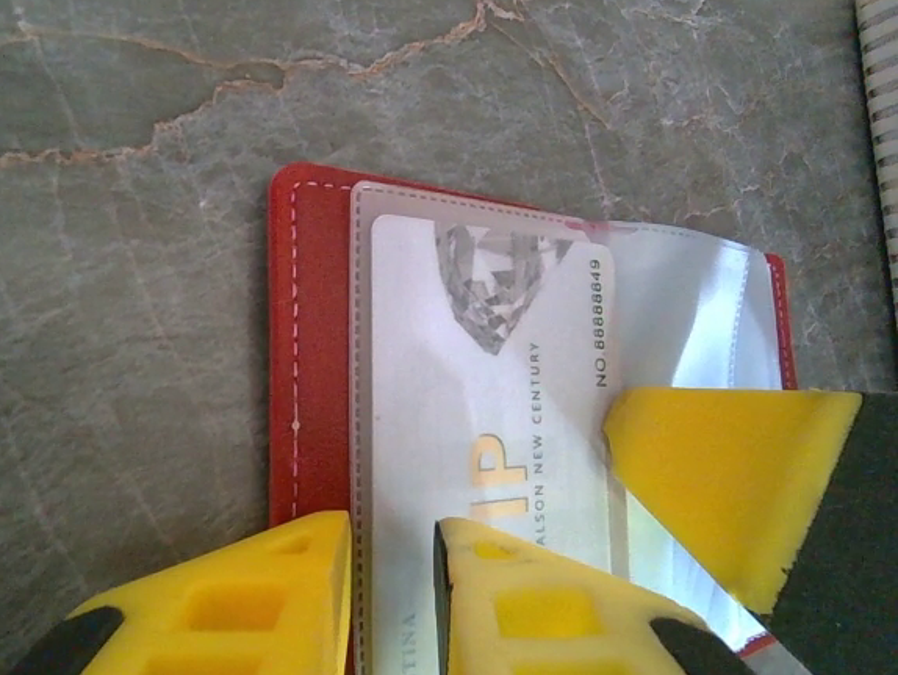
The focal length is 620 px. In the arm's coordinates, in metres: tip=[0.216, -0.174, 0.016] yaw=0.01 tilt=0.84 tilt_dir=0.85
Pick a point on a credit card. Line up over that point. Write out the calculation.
Credit card: at (427, 356)
Where the gripper would land: (395, 553)
Offset right in the image ≈ 0.005 m
Offset up in the image ≈ 0.030 m
Image right, in the arm's axes = (cos(yaw), sin(yaw)) = (cos(0.01), sin(0.01)) = (1.000, 0.010)
Image up, in the arm's axes = (-sin(yaw), cos(yaw)) = (-0.010, 1.000)
Move = offset right × image right + offset up × image up = 0.005 × (1.000, 0.010) + 0.030 × (-0.010, 1.000) = (0.005, 0.030) m
Goal = tip + move = (0.216, -0.174) + (0.005, 0.030) = (0.221, -0.144) m
Distance to move = √(0.005² + 0.030²) = 0.030 m
Lined up before moving (within 0.02 m)? 0.030 ≥ 0.02, so no
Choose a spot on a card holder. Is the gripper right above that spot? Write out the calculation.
Card holder: at (324, 356)
Where the gripper would land: (395, 553)
Offset right in the image ≈ -0.012 m
Offset up in the image ≈ 0.030 m
Image right, in the arm's axes = (cos(yaw), sin(yaw)) = (cos(0.01), sin(0.01)) = (1.000, 0.010)
Image up, in the arm's axes = (-sin(yaw), cos(yaw)) = (-0.010, 1.000)
Move = offset right × image right + offset up × image up = -0.012 × (1.000, 0.010) + 0.030 × (-0.010, 1.000) = (-0.012, 0.030) m
Goal = tip + move = (0.216, -0.174) + (-0.012, 0.030) = (0.204, -0.144) m
Distance to move = √((-0.012)² + 0.030²) = 0.032 m
Lined up (within 0.02 m)? 0.032 ≥ 0.02, so no
